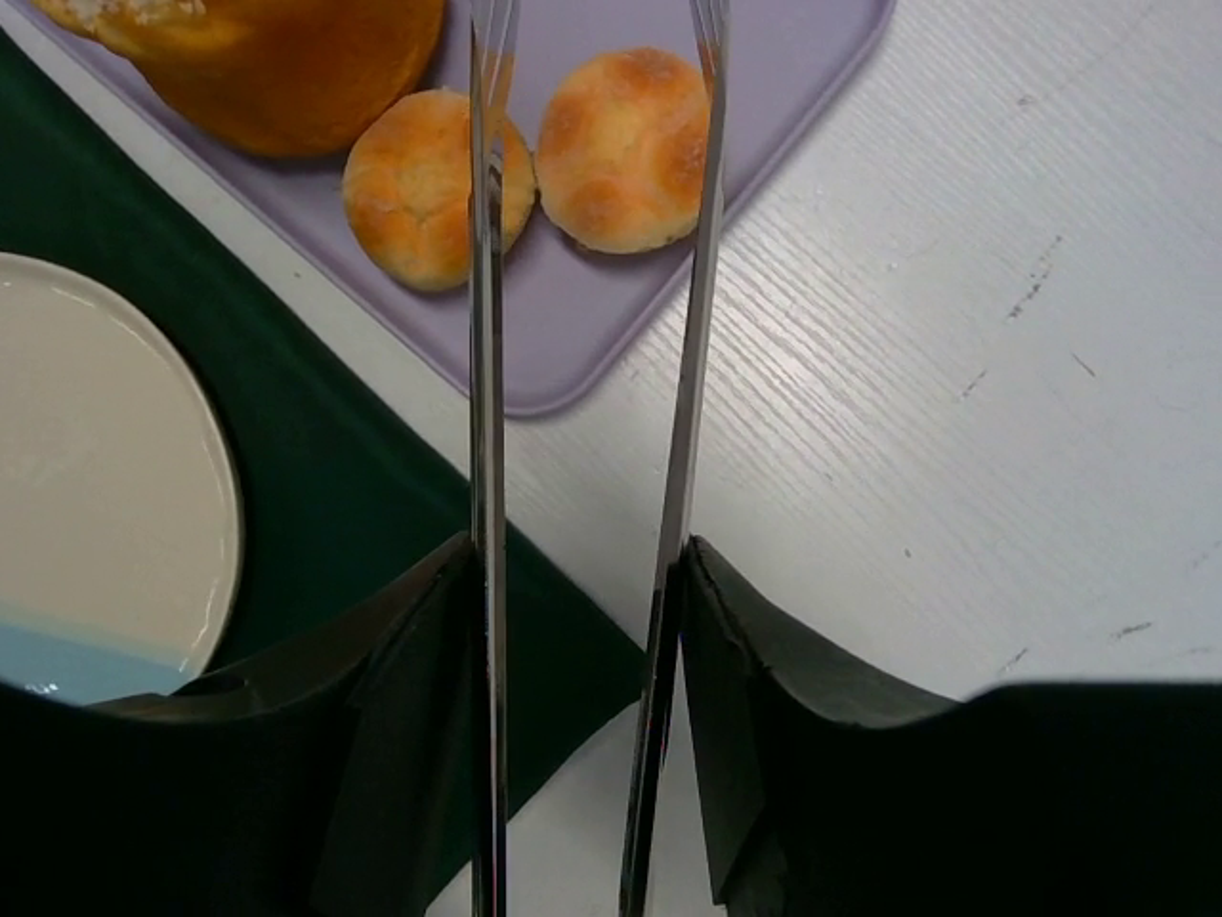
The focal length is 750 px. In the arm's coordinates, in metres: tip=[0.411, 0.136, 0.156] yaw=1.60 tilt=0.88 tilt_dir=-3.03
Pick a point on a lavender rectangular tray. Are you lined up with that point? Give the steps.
Lavender rectangular tray: at (575, 310)
Where the gripper would land, going straight down: (630, 509)
Offset right in the image ≈ -0.022 m
Offset up in the image ≈ 0.076 m
Image right, in the arm's axes = (cos(yaw), sin(yaw)) = (cos(1.60), sin(1.60)) = (-0.029, 1.000)
Image up, in the arm's axes = (-sin(yaw), cos(yaw)) = (-1.000, -0.029)
Move = offset right · image right + offset up · image up = -0.022 · (-0.029, 1.000) + 0.076 · (-1.000, -0.029) = (-0.075, -0.024) m
Target = tip + move = (0.411, 0.136) + (-0.075, -0.024) = (0.336, 0.112) m
Length of the move = √((-0.075)² + (-0.024)²) = 0.079 m
Lined up (within 0.02 m)? 0.079 ≥ 0.02, so no
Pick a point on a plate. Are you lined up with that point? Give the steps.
Plate: at (121, 516)
Where the gripper would land, going straight down: (630, 509)
Offset right in the image ≈ -0.201 m
Offset up in the image ≈ -0.005 m
Image right, in the arm's axes = (cos(yaw), sin(yaw)) = (cos(1.60), sin(1.60)) = (-0.029, 1.000)
Image up, in the arm's axes = (-sin(yaw), cos(yaw)) = (-1.000, -0.029)
Move = offset right · image right + offset up · image up = -0.201 · (-0.029, 1.000) + (-0.005) · (-1.000, -0.029) = (0.011, -0.201) m
Target = tip + move = (0.411, 0.136) + (0.011, -0.201) = (0.422, -0.065) m
Length of the move = √(0.011² + (-0.201)²) = 0.201 m
Lined up (within 0.02 m)? 0.201 ≥ 0.02, so no
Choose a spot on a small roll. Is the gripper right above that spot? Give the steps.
Small roll: at (625, 119)
Where the gripper would land, going straight down: (630, 509)
Offset right in the image ≈ 0.000 m
Offset up in the image ≈ 0.129 m
Image right, in the arm's axes = (cos(yaw), sin(yaw)) = (cos(1.60), sin(1.60)) = (-0.029, 1.000)
Image up, in the arm's axes = (-sin(yaw), cos(yaw)) = (-1.000, -0.029)
Move = offset right · image right + offset up · image up = 0.000 · (-0.029, 1.000) + 0.129 · (-1.000, -0.029) = (-0.129, -0.004) m
Target = tip + move = (0.411, 0.136) + (-0.129, -0.004) = (0.282, 0.132) m
Length of the move = √((-0.129)² + (-0.004)²) = 0.129 m
Lined up (within 0.02 m)? 0.129 ≥ 0.02, so no
